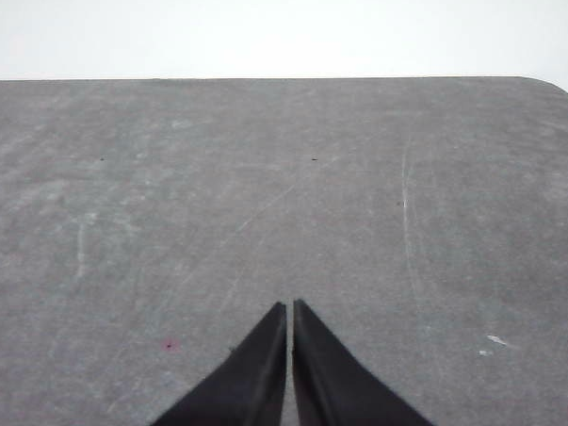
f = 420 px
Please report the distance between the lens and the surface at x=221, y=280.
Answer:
300 mm.
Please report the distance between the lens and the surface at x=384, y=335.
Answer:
259 mm.
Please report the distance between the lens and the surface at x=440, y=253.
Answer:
321 mm.
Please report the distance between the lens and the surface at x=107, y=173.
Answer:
433 mm.
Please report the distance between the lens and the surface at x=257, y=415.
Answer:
70 mm.
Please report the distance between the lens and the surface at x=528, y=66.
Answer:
664 mm.
